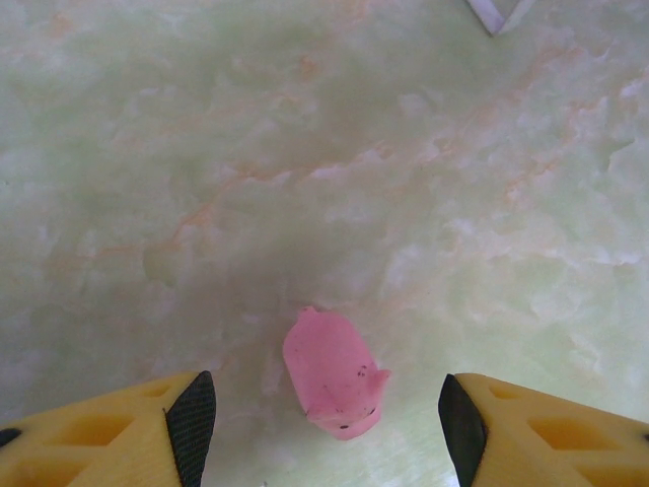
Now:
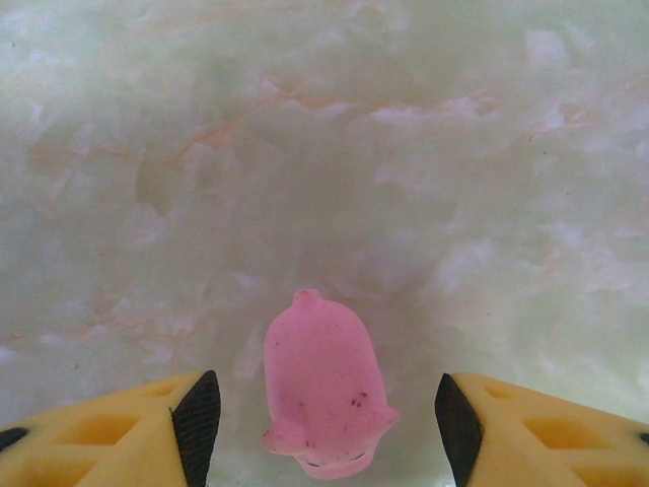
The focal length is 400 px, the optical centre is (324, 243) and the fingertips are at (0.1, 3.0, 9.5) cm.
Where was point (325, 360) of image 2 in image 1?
[333, 351]
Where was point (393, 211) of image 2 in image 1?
[345, 239]
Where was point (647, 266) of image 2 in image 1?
[517, 233]
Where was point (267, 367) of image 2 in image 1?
[291, 370]
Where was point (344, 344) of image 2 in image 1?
[342, 337]
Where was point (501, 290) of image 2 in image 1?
[432, 274]
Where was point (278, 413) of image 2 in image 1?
[310, 397]
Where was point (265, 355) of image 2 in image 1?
[287, 363]
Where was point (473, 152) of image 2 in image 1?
[386, 185]
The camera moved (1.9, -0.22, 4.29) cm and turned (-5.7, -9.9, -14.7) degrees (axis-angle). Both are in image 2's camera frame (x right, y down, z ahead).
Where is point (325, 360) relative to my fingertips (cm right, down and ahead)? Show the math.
Same point in image 1: (333, 351)
Lens distortion: small
Without the rotation = (333, 351) rotated by (5.7, 9.9, 14.7) degrees = (379, 318)
Parallax in x = 379 - 325 = 54 px
Pixels from centre = 379 - 324 = 55 px
Depth = (focal length · move right - pixels from centre · move ahead) / parallax = (400 · 1.9 - 55 · 4.29) / 54 = (760 - 235.95) / 54 = 524.05 / 54 = 9.7 cm
Right of the camera = (x - centre x) · depth / focal length = (325 - 324) · 9.7 / 400 = 0.0 cm
Down from the camera = (y - centre y) · depth / focal length = (360 - 243) · 9.7 / 400 = 2.8 cm
Offset = (right, down, depth) - fingertips = (0.0, 2.8, 9.7) - (0.1, 3.0, 9.5) = (-0.1, -0.2, 0.2) cm
Between the fingers? yes
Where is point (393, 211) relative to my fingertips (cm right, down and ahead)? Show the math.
Same point in image 1: (345, 239)
Lens distortion: small
Without the rotation = (345, 239) rotated by (5.7, 9.9, 14.7) degrees = (421, 213)
Parallax in x = 421 - 393 = 28 px
Pixels from centre = 421 - 324 = 97 px
Depth = (focal length · move right - pixels from centre · move ahead) / parallax = (400 · 1.9 - 97 · 4.29) / 28 = (760 - 416.13) / 28 = 343.87 / 28 = 12.3 cm
Right of the camera = (x - centre x) · depth / focal length = (393 - 324) · 12.3 / 400 = 2.1 cm
Down from the camera = (y - centre y) · depth / focal length = (211 - 243) · 12.3 / 400 = -1.0 cm
Offset = (right, down, depth) - fingertips = (2.1, -1.0, 12.3) - (0.1, 3.0, 9.5) = (2.0, -4.0, 2.8) cm
Between the fingers? no
